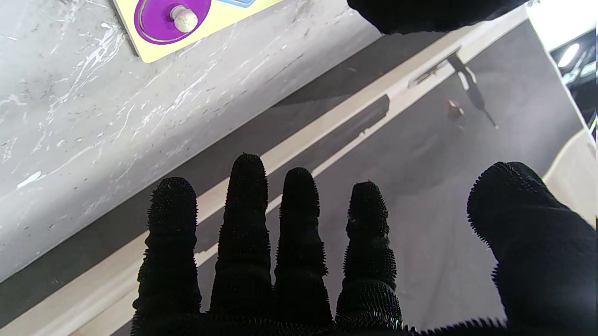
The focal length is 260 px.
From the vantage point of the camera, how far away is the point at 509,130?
76.6 centimetres

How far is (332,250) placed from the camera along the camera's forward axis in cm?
56.2

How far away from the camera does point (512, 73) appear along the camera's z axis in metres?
0.791

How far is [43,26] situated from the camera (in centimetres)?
11.2

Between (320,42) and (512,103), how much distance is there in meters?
0.742

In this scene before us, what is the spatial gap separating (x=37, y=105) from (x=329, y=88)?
1.688 ft

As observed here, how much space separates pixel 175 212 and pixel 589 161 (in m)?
1.339

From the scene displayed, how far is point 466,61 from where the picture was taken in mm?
731

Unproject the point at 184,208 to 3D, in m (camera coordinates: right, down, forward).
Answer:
(-0.044, 0.015, 0.102)

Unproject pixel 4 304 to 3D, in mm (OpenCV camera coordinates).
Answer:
(-410, 189, 349)

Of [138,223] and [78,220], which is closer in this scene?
[78,220]

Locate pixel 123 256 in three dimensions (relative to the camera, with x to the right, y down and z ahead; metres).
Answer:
(-0.276, 0.138, 0.408)

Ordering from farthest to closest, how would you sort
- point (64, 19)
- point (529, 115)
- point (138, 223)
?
point (529, 115), point (138, 223), point (64, 19)

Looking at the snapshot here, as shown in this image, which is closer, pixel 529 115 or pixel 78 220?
pixel 78 220

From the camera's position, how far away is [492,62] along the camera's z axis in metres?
0.766

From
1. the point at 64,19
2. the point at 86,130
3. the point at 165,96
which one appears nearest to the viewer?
the point at 64,19

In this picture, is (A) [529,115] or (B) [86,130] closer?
(B) [86,130]

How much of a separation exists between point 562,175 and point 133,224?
4.002 feet

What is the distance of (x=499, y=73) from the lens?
77.2 centimetres

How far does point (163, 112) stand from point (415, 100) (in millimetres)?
615

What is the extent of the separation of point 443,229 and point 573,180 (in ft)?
1.968

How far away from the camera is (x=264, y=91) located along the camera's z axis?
0.421 m

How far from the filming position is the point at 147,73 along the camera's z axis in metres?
0.189
